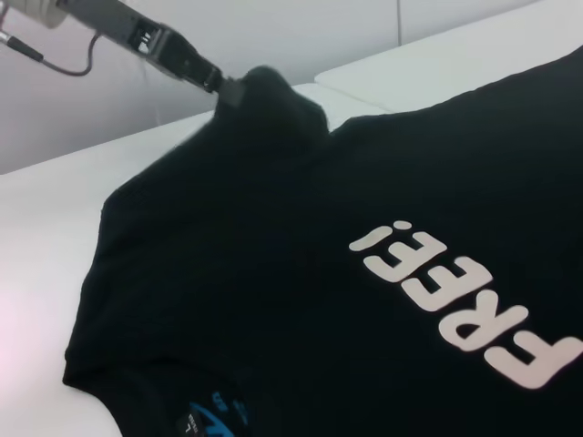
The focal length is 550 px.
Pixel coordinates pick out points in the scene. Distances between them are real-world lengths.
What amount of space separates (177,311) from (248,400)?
0.097m

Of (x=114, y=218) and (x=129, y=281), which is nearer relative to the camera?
(x=129, y=281)

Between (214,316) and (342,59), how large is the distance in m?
0.576

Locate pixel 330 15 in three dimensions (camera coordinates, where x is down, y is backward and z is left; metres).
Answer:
(-0.295, -0.798, -0.048)

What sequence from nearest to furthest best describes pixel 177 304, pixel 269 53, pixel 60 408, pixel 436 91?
pixel 60 408 < pixel 177 304 < pixel 436 91 < pixel 269 53

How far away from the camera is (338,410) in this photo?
286 mm

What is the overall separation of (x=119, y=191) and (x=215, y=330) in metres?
0.237

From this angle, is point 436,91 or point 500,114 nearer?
point 500,114

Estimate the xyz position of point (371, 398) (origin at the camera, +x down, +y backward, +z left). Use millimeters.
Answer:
(93, -289, -39)

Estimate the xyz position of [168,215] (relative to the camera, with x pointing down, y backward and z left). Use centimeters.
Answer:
(-0.4, -47.3, 11.0)

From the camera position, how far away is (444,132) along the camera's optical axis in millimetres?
551

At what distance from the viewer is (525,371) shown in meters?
0.289

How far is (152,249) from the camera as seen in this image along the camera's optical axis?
44.1cm

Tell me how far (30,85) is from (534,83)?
23.38 inches

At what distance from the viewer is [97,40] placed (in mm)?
694

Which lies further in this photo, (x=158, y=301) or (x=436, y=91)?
(x=436, y=91)

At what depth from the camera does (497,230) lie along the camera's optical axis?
400 millimetres

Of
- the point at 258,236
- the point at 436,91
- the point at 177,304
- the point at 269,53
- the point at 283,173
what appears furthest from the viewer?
the point at 269,53

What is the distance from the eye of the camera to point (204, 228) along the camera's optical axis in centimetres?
46.0

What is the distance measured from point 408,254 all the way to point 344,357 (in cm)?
10.6

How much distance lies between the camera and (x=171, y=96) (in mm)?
757

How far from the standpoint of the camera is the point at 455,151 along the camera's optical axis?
0.514m

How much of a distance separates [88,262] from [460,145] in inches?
13.70
